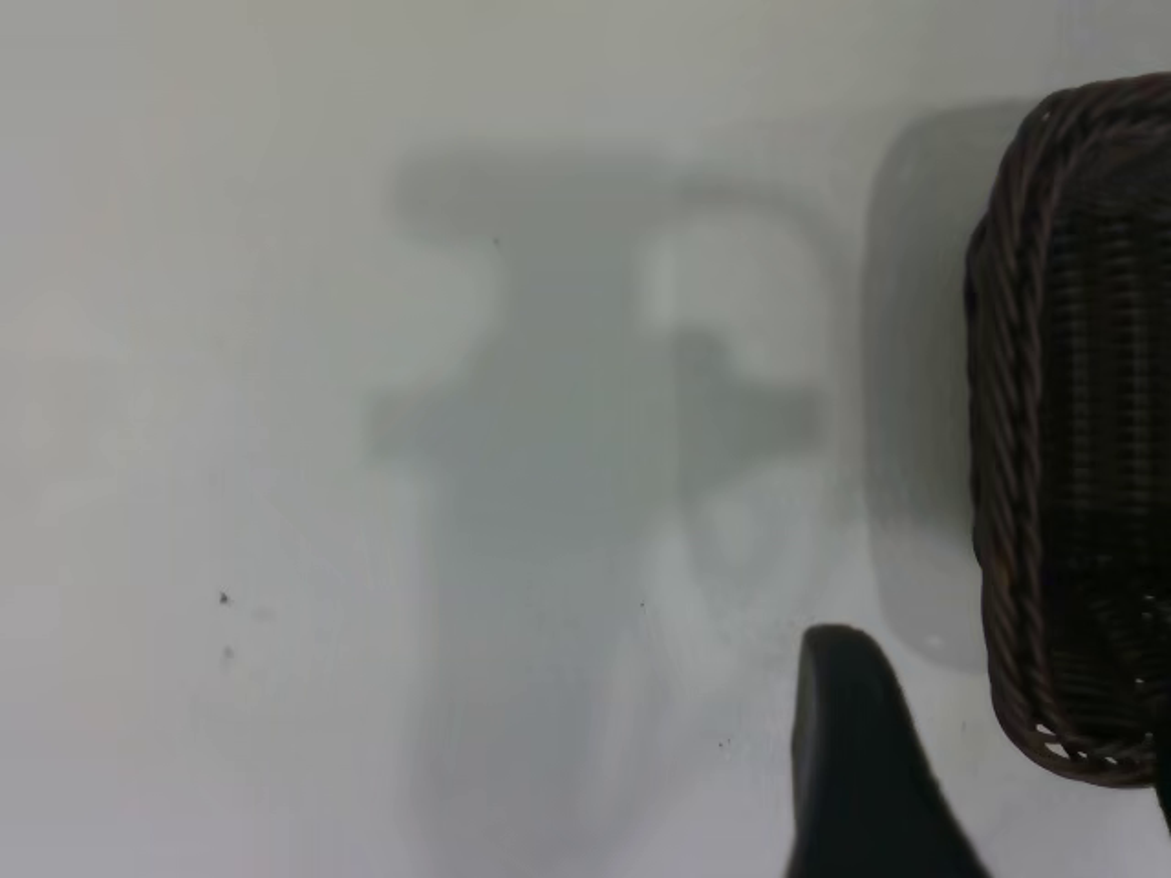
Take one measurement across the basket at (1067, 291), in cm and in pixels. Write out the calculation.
True span ≈ 19.5 cm
Edge pixels: (1067, 90), (1067, 776)
Apparent span = 776 - 90 = 686 px
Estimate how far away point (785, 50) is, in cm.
39.8
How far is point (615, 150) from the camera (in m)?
0.401
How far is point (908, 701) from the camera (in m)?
0.424
